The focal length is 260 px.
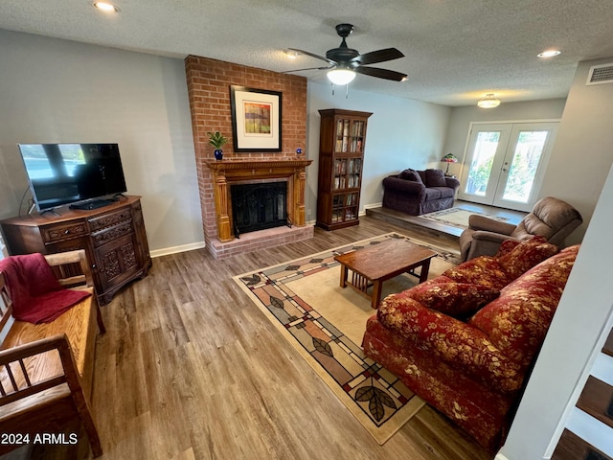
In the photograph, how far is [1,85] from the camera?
239 centimetres

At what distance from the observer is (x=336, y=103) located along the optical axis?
4.79 meters

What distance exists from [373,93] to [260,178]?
3109mm

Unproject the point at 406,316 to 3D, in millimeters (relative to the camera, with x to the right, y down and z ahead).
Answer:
(590, 511, 1528)

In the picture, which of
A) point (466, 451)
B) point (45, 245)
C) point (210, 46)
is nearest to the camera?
point (466, 451)

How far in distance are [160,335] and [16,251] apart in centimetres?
147

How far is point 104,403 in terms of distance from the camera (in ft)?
5.32

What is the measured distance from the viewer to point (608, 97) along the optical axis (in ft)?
8.91

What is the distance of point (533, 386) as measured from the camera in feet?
3.62

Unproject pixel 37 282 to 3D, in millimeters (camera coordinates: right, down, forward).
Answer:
(-1880, 365, 1812)

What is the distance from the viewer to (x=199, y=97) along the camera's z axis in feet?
10.5

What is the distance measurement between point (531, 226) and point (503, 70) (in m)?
2.04

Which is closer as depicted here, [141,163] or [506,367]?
[506,367]

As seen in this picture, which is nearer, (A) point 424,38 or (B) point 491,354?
(B) point 491,354

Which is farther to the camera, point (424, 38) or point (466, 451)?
point (424, 38)

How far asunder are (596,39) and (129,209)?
4685 millimetres

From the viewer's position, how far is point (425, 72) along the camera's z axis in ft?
11.5

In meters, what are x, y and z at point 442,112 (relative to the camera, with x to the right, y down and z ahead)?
(3.56, -3.06, 6.76)

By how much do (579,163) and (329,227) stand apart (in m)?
3.33

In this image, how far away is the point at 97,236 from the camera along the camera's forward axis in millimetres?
2434

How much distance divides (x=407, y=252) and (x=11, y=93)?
13.9 feet

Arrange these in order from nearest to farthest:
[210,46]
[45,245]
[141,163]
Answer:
1. [45,245]
2. [210,46]
3. [141,163]

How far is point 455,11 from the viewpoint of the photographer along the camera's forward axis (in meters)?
1.87
